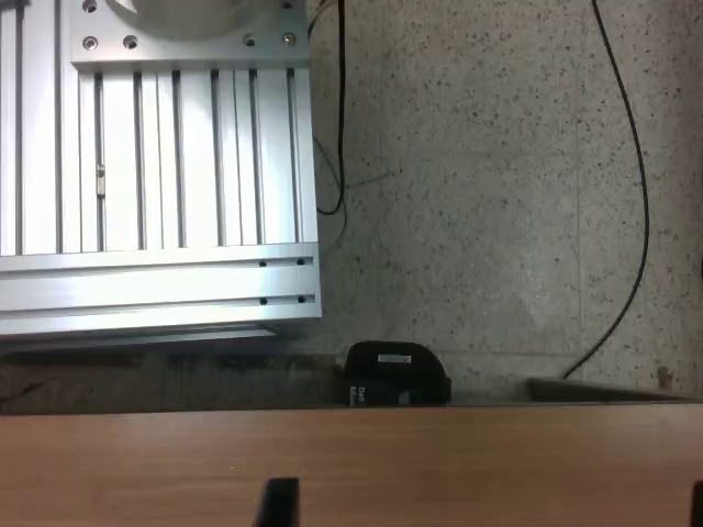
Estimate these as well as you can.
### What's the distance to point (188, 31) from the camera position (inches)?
21.6

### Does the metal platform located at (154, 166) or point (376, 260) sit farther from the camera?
point (376, 260)

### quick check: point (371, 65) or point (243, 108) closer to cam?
point (243, 108)

